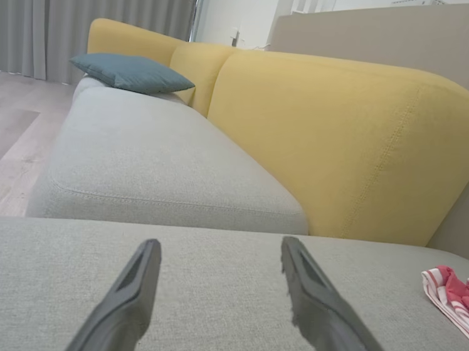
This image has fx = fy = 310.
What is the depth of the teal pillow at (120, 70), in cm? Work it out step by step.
Physical span: about 64.9 cm
Opposite edges: (70, 60), (193, 85)
Span in the image = sqrt((193 - 70)^2 + (85 - 60)^2) = 126 px
Distance = focal length * physical span / span in the image = 310 * 64.9 / 126 = 159.7 cm
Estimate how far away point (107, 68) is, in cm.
142.8
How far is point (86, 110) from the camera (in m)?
0.92
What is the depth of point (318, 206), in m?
0.72
